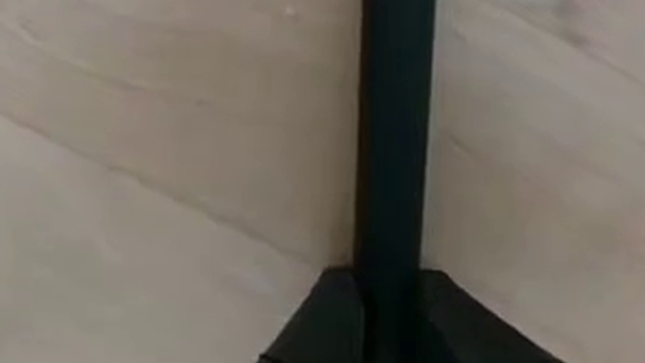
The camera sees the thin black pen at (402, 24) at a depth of 3.3 inches.
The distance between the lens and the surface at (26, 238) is 3.6 inches.
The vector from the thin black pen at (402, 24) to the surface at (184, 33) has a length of 1.0 inches.
